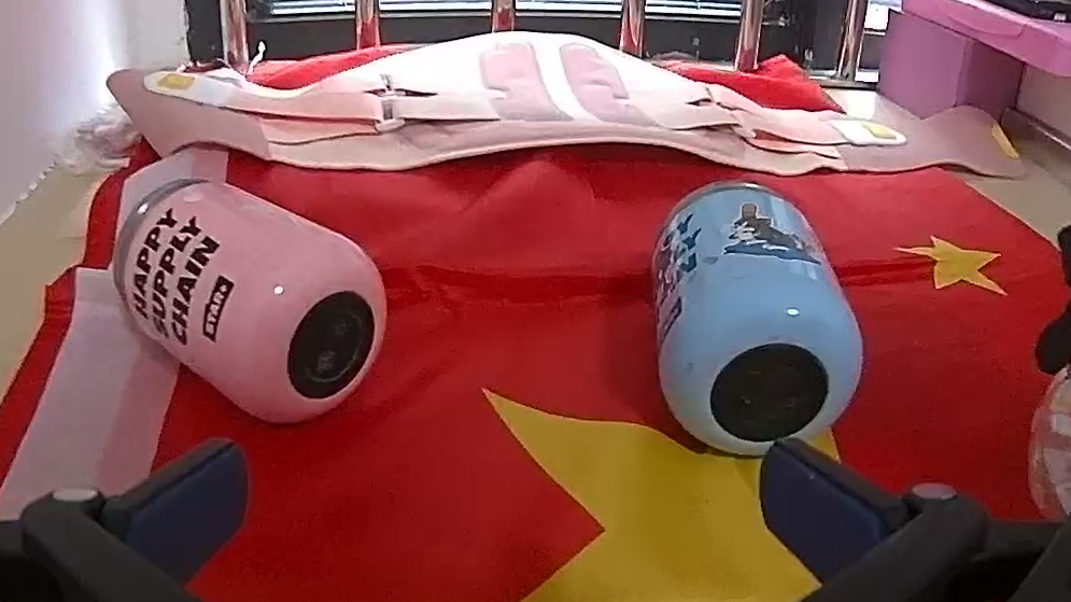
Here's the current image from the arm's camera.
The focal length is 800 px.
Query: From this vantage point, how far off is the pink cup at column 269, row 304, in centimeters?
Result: 28.9 cm
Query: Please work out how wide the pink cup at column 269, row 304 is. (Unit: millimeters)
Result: 76 mm
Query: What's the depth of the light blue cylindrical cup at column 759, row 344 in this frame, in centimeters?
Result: 28.3 cm
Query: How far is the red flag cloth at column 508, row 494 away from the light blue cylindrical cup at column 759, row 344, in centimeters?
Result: 11.0 cm
